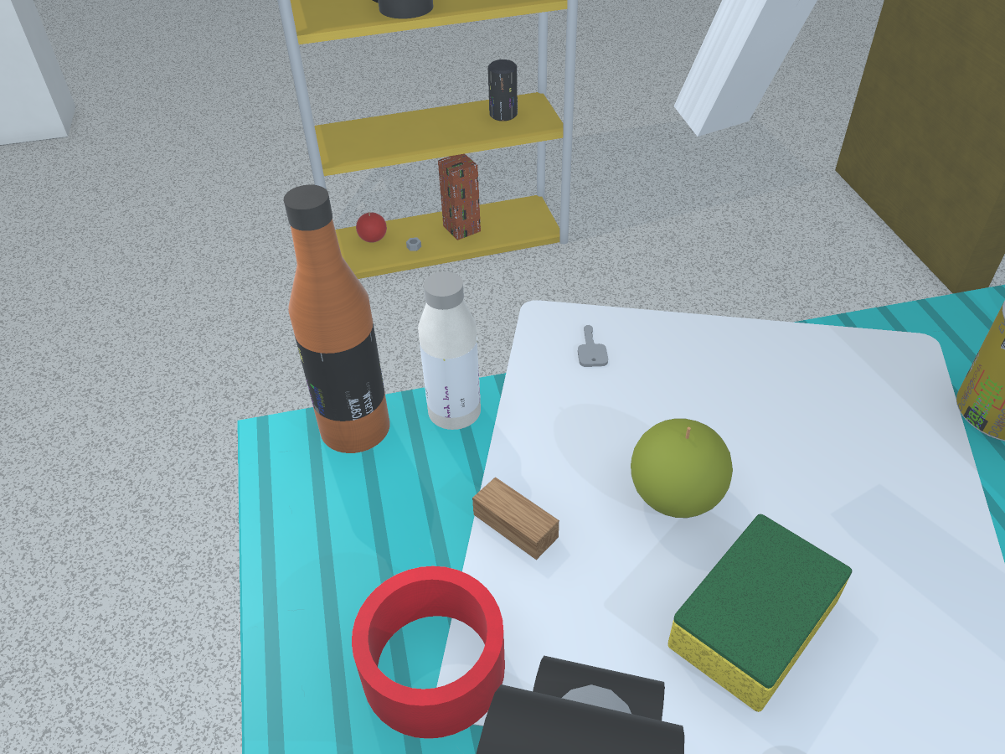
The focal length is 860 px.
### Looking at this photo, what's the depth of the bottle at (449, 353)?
26.3 inches.

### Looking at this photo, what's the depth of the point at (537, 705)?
11.5 inches.

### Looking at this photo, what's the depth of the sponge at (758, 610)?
22.0 inches.

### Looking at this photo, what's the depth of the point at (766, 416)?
28.9 inches.

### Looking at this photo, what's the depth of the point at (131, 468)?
66.0 inches.

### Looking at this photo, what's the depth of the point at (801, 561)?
23.0 inches.

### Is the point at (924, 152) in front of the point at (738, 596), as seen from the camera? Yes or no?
No.

